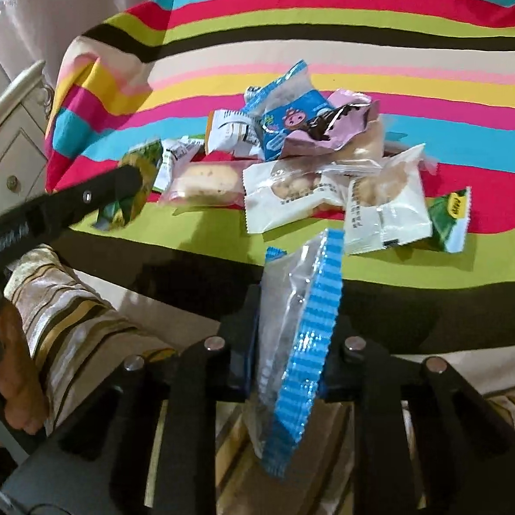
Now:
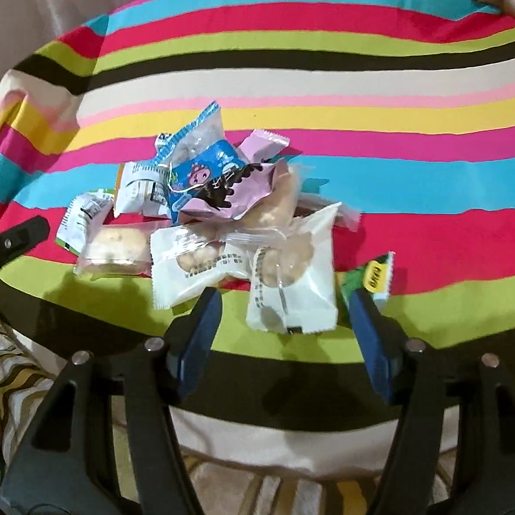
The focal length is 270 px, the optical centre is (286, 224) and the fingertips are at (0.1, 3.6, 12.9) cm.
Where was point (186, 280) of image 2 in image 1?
[281, 207]
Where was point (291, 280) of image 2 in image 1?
[389, 199]
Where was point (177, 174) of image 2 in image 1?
[273, 116]
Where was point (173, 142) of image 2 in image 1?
[263, 94]
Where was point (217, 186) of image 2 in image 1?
[314, 124]
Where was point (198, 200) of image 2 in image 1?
[300, 132]
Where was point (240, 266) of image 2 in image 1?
[335, 195]
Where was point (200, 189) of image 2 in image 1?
[296, 128]
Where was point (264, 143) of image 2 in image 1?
[349, 99]
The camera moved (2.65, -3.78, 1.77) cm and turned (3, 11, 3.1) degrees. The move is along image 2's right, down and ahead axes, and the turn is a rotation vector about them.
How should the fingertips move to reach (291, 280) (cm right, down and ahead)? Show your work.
In image 1: (389, 199)
Lens distortion: small
With the camera's turn undone = (389, 199) rotated by (-3, -11, -3.1) degrees = (332, 210)
Disparity in y = 210 - 280 = -70 px
Pixels from centre = 210 - 224 = -14 px
Depth = (focal length × move down - pixels from centre × move ahead) / disparity = (270 × (-3.78) - (-14) × 1.77) / (-70) = (-1020.6 - (-24.78)) / (-70) = -995.82 / (-70) = 14.2 cm
Right of the camera = (x - centre x) × depth / focal length = (291 - 286) × 14.2 / 270 = 0.3 cm
Down from the camera = (y - centre y) × depth / focal length = (280 - 224) × 14.2 / 270 = 2.9 cm
Offset = (right, down, depth) - fingertips = (0.3, 2.9, 14.2) - (0.1, 3.6, 12.9) = (0.2, -0.7, 1.3) cm
Between the fingers? maybe
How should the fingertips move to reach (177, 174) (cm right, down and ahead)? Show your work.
In image 1: (273, 116)
Lens distortion: small
With the camera's turn undone = (273, 116) rotated by (-3, -11, -3.1) degrees = (215, 131)
Disparity in y = 131 - 174 = -43 px
Pixels from centre = 131 - 224 = -93 px
Depth = (focal length × move down - pixels from centre × move ahead) / disparity = (270 × (-3.78) - (-93) × 1.77) / (-43) = (-1020.6 - (-164.61)) / (-43) = -855.99 / (-43) = 19.9 cm
Right of the camera ≈ -8.6 cm
Down from the camera ≈ -4.0 cm
Offset = (right, down, depth) - fingertips = (-8.6, -4.0, 19.9) - (0.1, 3.6, 12.9) = (-8.7, -7.6, 7.0) cm
Between the fingers? no
